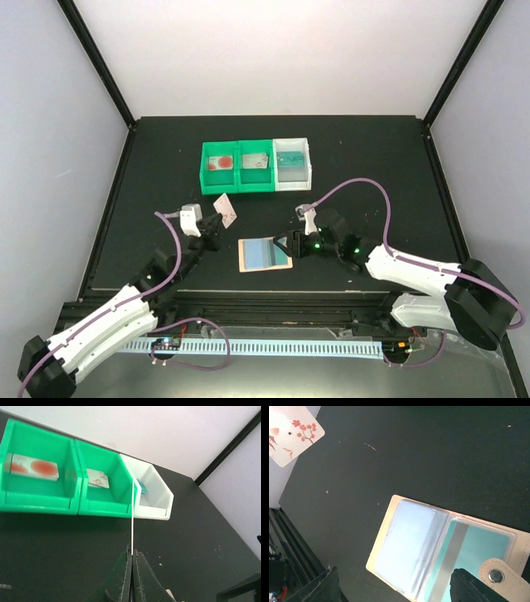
camera proximity the spot at (319, 596) vs the spot at (477, 557): the spot at (319, 596)
real distance the spot at (420, 492) to the teal credit card at (476, 556): 99 millimetres
distance camera to the spot at (420, 492): 239 millimetres
estimated 3D distance, the spot at (307, 420) to the spot at (512, 500): 189 millimetres
closest between the spot at (512, 500) and the spot at (273, 599): the spot at (512, 500)
measured depth of the teal credit card at (476, 556): 172 millimetres
more distant of the spot at (307, 420) / the spot at (294, 560): the spot at (294, 560)
